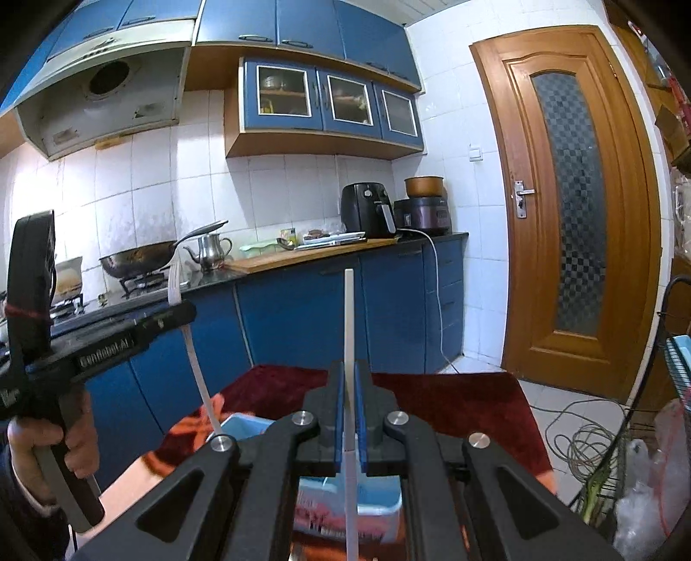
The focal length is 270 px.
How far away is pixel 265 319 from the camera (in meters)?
0.79

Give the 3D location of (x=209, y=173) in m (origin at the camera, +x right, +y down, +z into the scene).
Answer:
(-0.643, -0.591, 1.021)

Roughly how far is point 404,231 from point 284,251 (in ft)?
2.03

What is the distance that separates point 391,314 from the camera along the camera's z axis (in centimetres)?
112.0

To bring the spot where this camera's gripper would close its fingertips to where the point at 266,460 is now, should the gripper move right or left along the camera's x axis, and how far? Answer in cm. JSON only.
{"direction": "left", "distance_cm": 2.2}

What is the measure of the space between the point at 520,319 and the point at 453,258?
0.49m

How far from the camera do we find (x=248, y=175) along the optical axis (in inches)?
44.63

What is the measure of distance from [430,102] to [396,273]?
1.15 metres

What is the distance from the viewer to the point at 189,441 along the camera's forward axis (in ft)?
1.08

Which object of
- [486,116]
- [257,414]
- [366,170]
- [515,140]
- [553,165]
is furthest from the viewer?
[366,170]

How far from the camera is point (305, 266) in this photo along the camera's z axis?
846mm

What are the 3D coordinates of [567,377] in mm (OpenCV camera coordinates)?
(1126, 398, 957)

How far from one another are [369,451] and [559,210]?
131.1 centimetres

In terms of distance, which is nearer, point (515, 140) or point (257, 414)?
point (257, 414)

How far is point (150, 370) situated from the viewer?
0.59m

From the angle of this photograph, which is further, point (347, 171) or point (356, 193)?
point (347, 171)

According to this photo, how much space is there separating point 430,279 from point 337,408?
124.5 centimetres

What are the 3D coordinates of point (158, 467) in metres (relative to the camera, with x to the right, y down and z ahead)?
(-0.287, 0.255, 0.264)

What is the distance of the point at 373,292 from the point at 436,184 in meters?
0.74

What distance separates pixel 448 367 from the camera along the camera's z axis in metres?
1.51

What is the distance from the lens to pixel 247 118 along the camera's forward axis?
0.80 metres

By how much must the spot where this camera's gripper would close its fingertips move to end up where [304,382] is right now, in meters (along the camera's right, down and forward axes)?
(-0.083, 0.127, 0.369)

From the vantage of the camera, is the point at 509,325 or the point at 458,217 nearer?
the point at 509,325

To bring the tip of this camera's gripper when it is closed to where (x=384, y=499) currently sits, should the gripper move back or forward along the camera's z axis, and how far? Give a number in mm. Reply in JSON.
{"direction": "forward", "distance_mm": 93}

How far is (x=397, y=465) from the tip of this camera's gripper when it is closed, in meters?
0.07

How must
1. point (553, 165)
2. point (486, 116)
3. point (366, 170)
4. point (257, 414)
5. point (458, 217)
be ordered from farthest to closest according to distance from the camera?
point (366, 170) > point (458, 217) > point (486, 116) > point (553, 165) > point (257, 414)

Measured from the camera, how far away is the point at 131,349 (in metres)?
0.10
